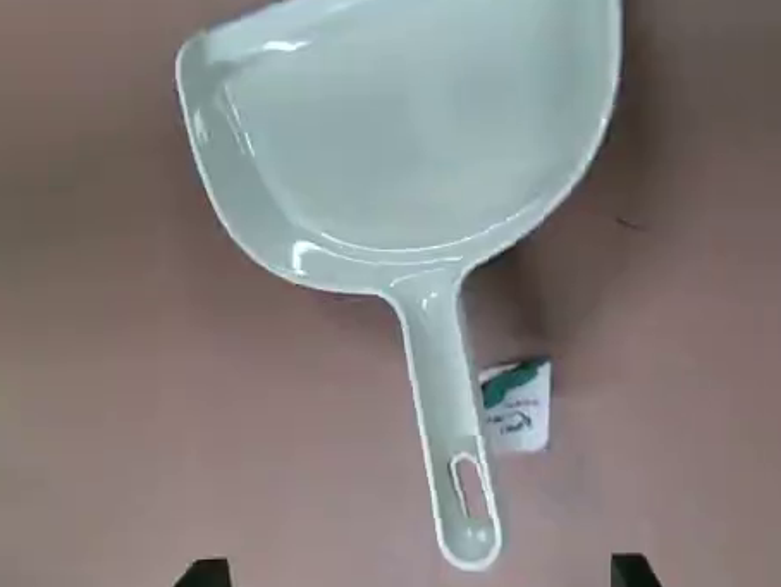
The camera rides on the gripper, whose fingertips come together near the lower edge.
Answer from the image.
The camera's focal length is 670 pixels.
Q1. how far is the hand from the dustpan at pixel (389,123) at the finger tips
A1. The fingertips are 261 millimetres from the dustpan at pixel (389,123).

